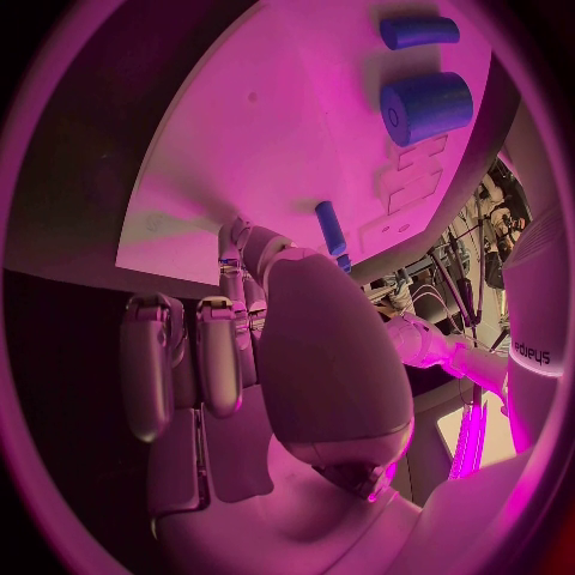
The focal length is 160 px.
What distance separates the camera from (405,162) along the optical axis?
101 mm

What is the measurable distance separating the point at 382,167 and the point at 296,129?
9.3cm

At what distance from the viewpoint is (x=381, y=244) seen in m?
0.28

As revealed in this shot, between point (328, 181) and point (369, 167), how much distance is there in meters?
0.04

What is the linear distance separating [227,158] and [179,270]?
14.7 cm

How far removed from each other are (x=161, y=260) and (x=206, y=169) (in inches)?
4.53

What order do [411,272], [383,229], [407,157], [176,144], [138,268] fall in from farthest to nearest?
1. [411,272]
2. [383,229]
3. [138,268]
4. [407,157]
5. [176,144]

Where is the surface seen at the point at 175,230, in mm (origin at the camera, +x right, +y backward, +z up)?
(-99, -126, 42)

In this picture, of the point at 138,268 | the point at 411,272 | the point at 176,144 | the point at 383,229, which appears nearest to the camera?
the point at 176,144

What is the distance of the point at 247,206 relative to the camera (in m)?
0.13

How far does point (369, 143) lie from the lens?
9.7 cm

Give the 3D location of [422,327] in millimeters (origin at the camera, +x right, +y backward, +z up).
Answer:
(375, -334, -87)

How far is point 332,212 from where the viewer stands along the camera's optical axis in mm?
131

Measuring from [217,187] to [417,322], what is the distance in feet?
1.61

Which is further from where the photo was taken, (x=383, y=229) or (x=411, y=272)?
(x=411, y=272)

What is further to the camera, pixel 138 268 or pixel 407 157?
pixel 138 268

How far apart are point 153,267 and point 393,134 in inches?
9.90

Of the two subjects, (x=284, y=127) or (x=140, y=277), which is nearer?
(x=284, y=127)

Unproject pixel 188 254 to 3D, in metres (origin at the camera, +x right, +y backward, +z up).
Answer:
(-0.107, -0.164, 0.030)

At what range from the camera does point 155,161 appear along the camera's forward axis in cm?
6.9

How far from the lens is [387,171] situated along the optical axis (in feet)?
0.41

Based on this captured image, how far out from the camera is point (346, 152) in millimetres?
104

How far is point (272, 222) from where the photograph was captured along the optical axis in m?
0.16
